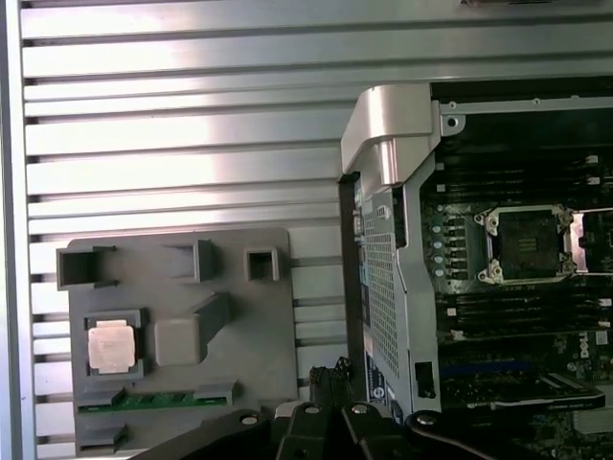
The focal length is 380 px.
the motherboard socket located at column 529, row 244 depth (metres):
0.36
distance from camera to the memory stick located at column 154, row 399 (metres):
0.36
depth reading for the spot at column 336, row 204 (metres):
0.38
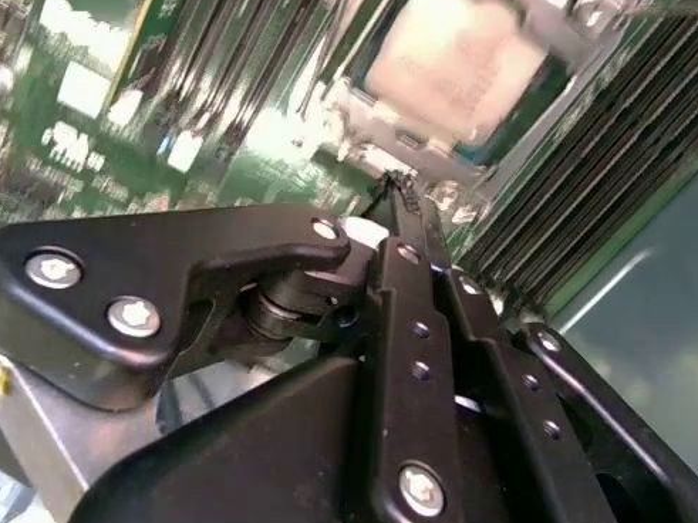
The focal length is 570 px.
the spot at column 147, row 307 depth (metres):
0.07
distance from camera to the spot at column 13, row 40 (metres):
0.17
depth reading for the cpu located at column 454, row 54 (metres):
0.16
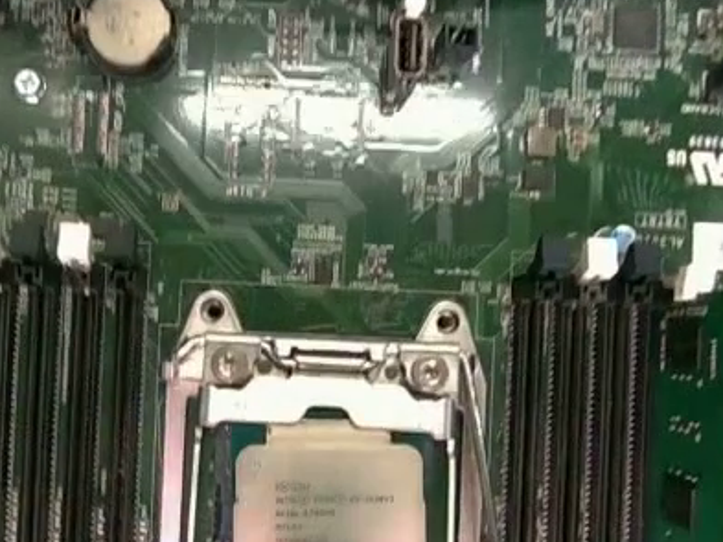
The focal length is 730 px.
the motherboard located at column 295, row 169 depth (metres):
0.18
distance from camera to the spot at column 488, row 116 (metres):
0.19
depth reading for the spot at column 251, row 397 (metres):
0.16
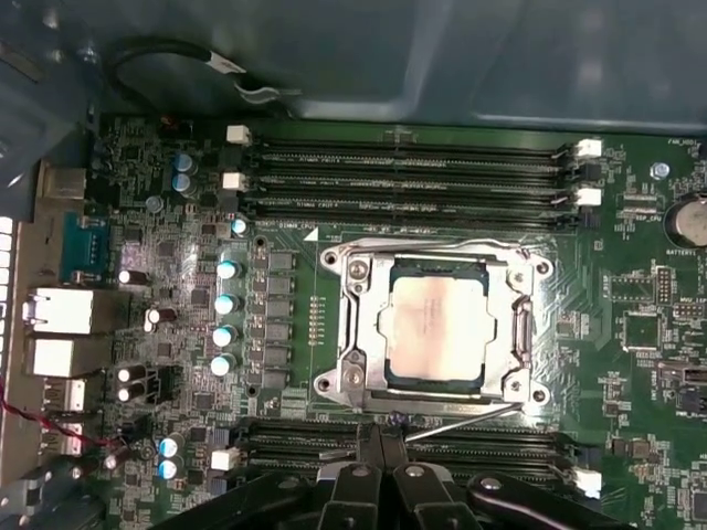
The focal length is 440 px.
the thin latch lever located at column 443, row 428 depth (metres):
0.19
distance from camera to the spot at column 467, row 414 (metres):
0.19
depth reading for the cpu located at column 439, row 327 (metres):
0.19
